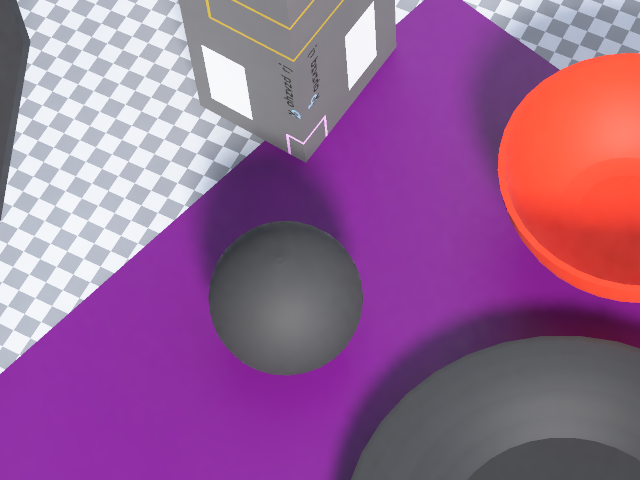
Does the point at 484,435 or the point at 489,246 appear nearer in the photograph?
the point at 484,435

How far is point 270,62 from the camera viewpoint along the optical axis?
766 mm

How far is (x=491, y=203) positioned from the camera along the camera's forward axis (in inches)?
31.80

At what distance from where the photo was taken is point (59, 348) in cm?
78.3

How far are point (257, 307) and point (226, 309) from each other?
1.6 cm

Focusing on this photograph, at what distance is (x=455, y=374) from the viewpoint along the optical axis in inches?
29.30

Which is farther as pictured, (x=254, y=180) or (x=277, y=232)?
(x=254, y=180)

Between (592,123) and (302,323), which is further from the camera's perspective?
(592,123)

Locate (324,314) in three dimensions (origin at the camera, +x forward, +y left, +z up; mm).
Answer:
(723, -2, -31)

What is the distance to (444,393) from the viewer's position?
2.434 ft

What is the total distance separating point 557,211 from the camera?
31.39 inches

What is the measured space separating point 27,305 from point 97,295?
0.106 ft

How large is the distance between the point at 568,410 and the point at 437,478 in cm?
6.4

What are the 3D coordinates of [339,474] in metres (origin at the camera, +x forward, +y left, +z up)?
(0.745, -0.008, -0.101)

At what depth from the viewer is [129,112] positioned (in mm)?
845

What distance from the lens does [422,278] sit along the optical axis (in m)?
0.790

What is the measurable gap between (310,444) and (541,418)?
0.100 metres

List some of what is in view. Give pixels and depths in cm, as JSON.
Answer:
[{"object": "ball", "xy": [285, 298], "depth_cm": 71.8}]
